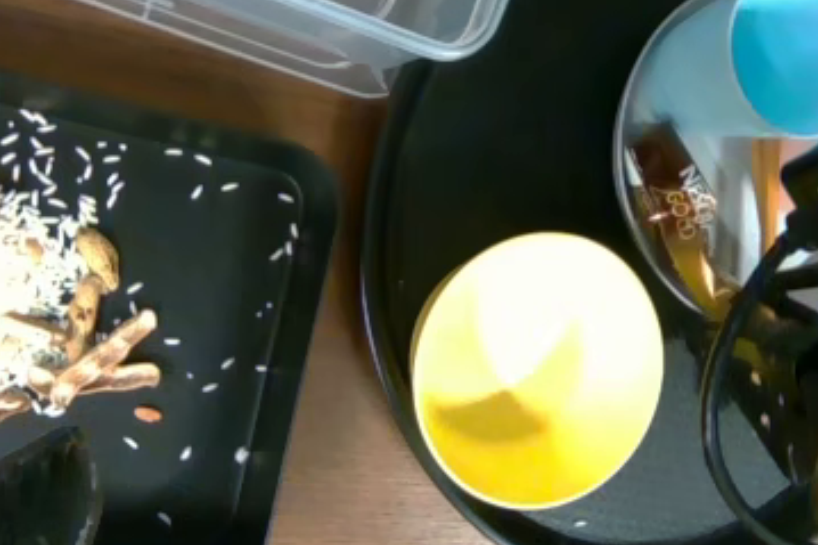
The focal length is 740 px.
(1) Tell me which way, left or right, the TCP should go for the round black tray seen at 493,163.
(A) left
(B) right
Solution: B
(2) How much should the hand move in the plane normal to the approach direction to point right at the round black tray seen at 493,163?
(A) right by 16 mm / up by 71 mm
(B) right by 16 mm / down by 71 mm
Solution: B
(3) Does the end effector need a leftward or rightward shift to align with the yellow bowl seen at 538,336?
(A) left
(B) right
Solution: B
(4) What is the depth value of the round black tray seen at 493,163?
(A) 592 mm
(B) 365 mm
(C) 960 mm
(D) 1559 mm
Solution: B
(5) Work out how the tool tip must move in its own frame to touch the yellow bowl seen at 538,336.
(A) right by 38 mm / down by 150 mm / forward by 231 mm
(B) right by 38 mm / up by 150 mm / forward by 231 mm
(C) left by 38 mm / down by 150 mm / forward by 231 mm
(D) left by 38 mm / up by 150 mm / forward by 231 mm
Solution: A
